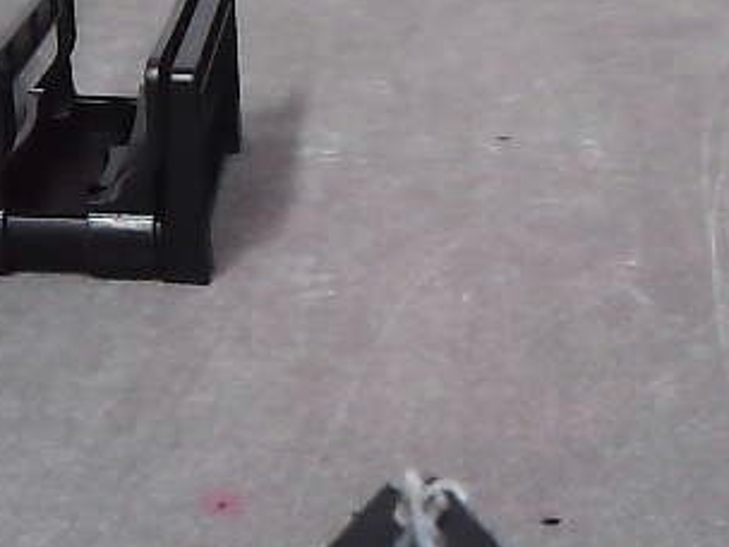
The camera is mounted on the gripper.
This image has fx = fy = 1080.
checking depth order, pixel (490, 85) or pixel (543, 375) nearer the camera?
Pixel (543, 375)
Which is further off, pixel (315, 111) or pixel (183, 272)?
Pixel (315, 111)
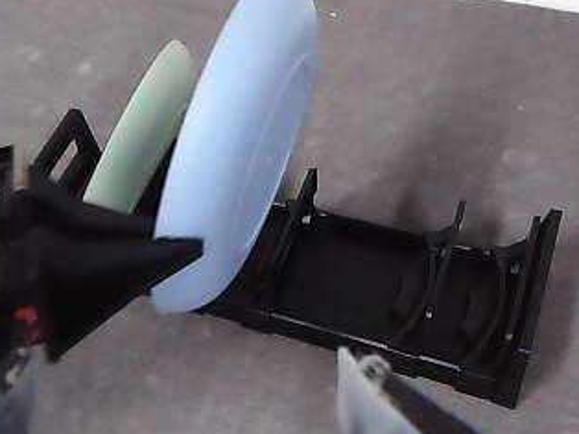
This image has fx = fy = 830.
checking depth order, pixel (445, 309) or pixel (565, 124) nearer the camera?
Pixel (445, 309)
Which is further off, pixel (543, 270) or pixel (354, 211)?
Pixel (354, 211)
